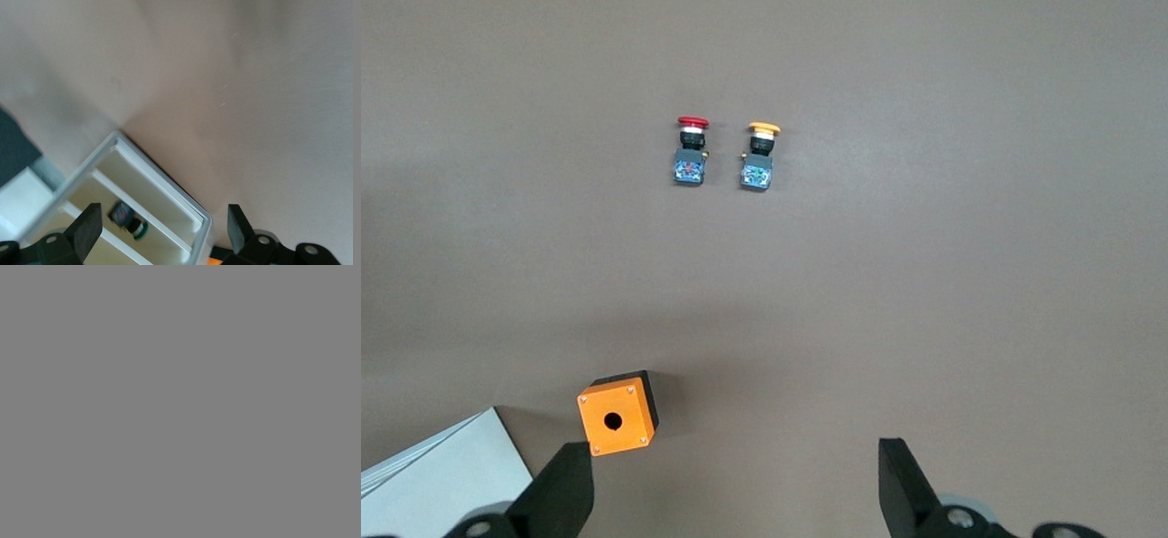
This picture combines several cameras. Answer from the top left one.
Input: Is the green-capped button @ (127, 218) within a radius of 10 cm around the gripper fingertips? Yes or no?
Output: No.
